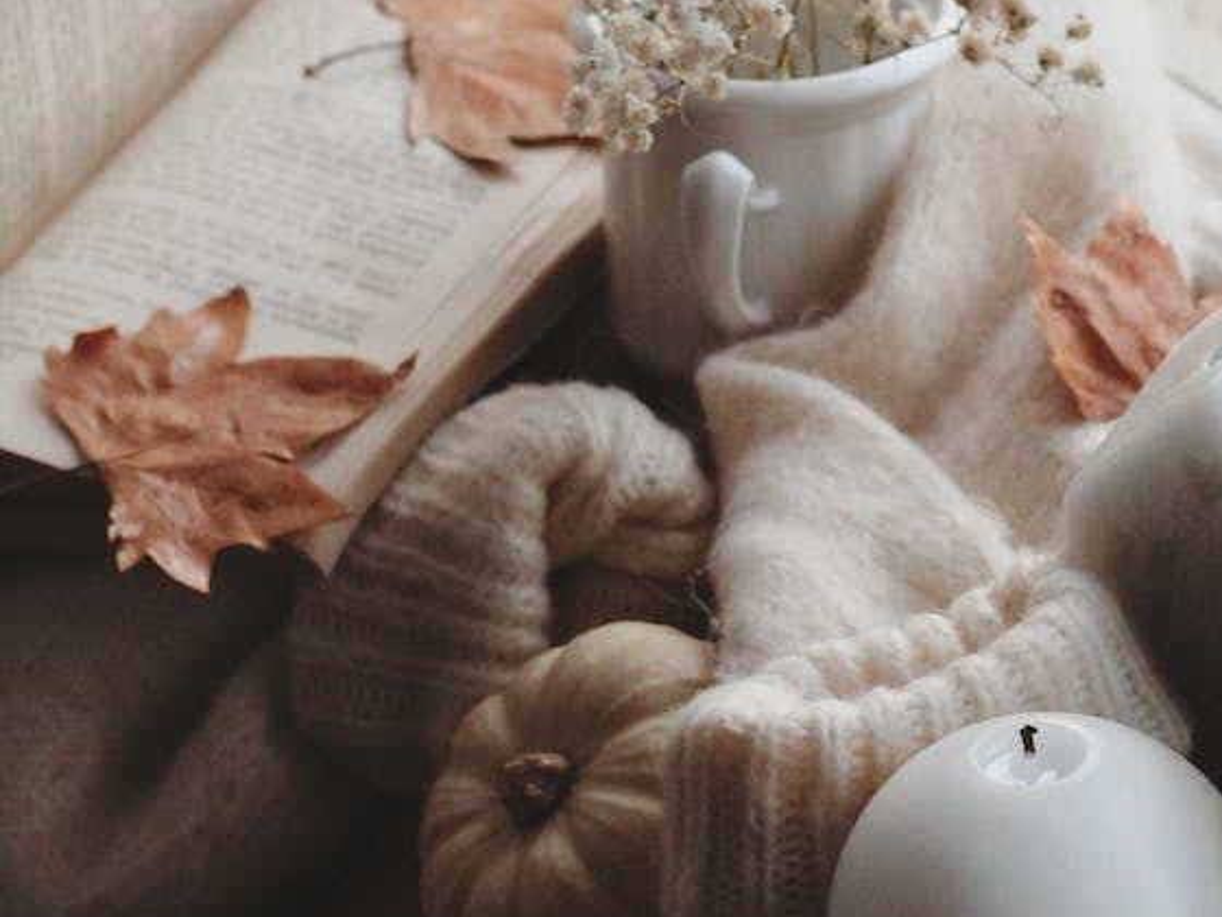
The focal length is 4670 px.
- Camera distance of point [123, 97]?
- Maybe 46.7 in.
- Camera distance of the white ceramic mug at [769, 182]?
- Maybe 42.3 in.
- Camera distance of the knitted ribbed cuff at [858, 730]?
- Maybe 35.9 in.
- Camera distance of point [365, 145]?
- Maybe 45.1 in.
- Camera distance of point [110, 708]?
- Maybe 41.3 in.
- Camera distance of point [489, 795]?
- Maybe 38.7 in.
